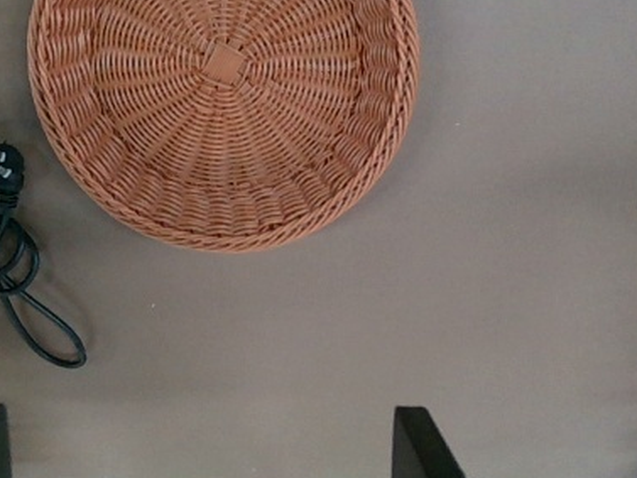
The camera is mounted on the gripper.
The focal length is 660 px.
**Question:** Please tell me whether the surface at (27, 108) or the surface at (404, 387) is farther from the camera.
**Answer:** Comparing how far the surface at (27, 108) and the surface at (404, 387) are from the camera, the farther is the surface at (404, 387).

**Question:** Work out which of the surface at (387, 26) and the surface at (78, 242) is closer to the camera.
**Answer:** Of the surface at (387, 26) and the surface at (78, 242), the shallower in depth is the surface at (387, 26).

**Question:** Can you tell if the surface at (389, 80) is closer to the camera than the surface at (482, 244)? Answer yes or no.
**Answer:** Yes.

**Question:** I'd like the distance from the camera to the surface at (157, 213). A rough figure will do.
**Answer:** The surface at (157, 213) lies at roughly 0.53m from the camera.

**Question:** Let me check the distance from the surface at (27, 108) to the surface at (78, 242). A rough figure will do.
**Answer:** Going straight from the surface at (27, 108) to the surface at (78, 242) covers 0.13m.

